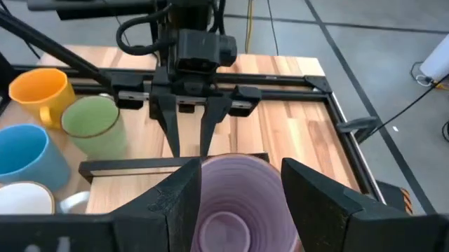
If the lavender mug at (245, 224) is towed to the right on screen, is it being pulled toward the handle at (74, 205)?
Answer: no
Looking at a see-through print of this image from the printed side, is the handle at (74, 205) to the right or left of the lavender mug at (245, 224)?
Answer: left
First claim: the lavender mug at (245, 224) is closer to the camera than the green mug at (92, 125). Second claim: the green mug at (92, 125) is closer to the camera than the lavender mug at (245, 224). Which should be accepted, the first claim or the second claim?
Answer: the first claim
Which way should the gripper drift, left or right, to steer clear of the green mug at (92, 125)?
Answer: right
